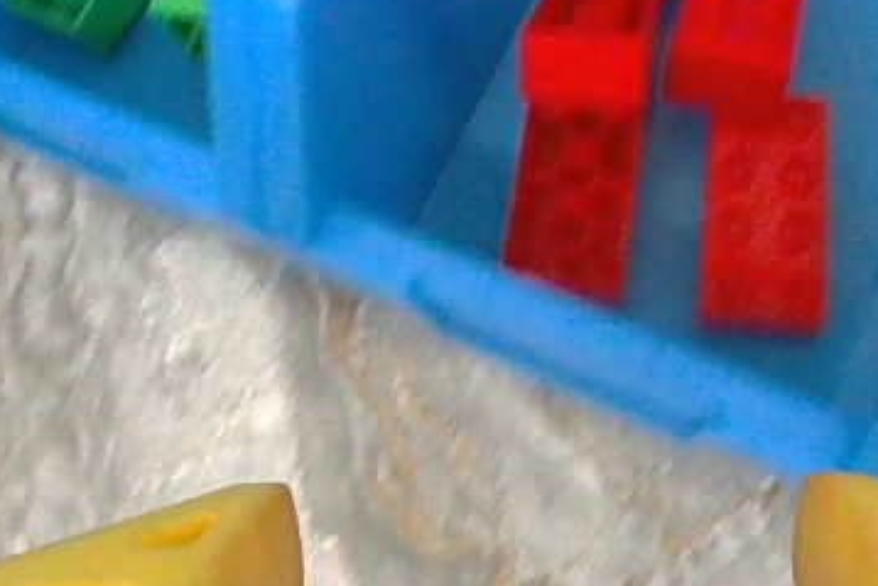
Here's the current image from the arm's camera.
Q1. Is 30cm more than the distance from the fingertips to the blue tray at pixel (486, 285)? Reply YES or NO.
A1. YES

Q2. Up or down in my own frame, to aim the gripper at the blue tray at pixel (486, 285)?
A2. down

